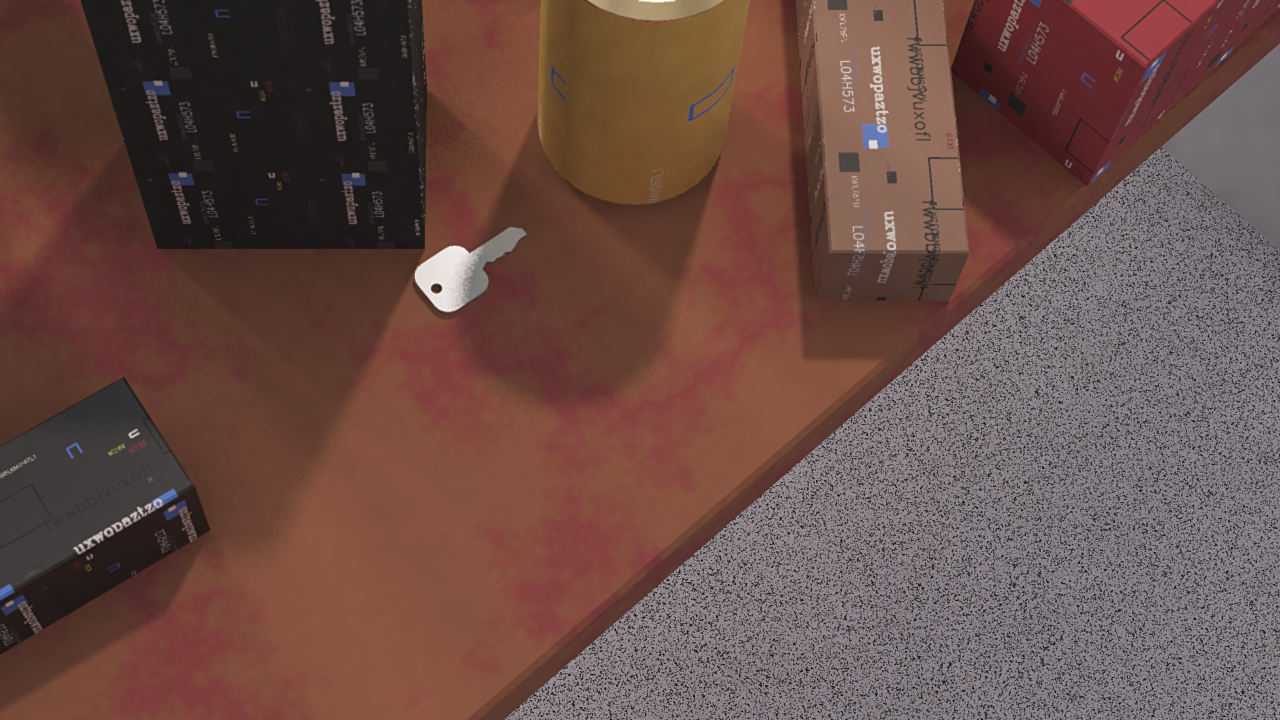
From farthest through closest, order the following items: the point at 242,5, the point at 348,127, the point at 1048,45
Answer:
the point at 1048,45, the point at 348,127, the point at 242,5

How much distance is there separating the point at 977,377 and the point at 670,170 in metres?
0.872

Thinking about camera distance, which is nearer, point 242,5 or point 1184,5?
point 242,5

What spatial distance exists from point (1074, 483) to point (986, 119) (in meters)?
0.802

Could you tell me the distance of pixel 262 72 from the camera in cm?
63.8

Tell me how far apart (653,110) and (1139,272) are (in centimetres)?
98.9

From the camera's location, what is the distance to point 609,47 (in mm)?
663

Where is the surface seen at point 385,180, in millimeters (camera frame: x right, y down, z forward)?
(-82, -58, 698)

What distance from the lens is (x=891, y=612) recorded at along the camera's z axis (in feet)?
4.889

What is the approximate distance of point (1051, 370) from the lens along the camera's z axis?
5.165ft

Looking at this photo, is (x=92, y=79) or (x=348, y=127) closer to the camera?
(x=348, y=127)

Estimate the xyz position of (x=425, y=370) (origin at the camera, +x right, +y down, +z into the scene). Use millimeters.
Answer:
(-71, 3, 724)

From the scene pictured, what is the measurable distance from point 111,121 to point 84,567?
17.6 cm

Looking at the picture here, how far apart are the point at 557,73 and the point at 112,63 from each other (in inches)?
5.66

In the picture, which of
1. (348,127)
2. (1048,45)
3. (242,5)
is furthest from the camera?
(1048,45)

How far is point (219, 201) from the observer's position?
707 millimetres

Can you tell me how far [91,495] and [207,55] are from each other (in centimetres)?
13.8

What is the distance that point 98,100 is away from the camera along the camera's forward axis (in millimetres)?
759

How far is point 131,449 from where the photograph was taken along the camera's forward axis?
2.176 feet

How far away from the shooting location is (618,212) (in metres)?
0.753

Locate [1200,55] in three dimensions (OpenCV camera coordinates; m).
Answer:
(0.194, -0.105, 0.753)

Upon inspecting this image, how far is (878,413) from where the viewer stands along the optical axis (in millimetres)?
1552

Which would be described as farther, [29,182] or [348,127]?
[29,182]
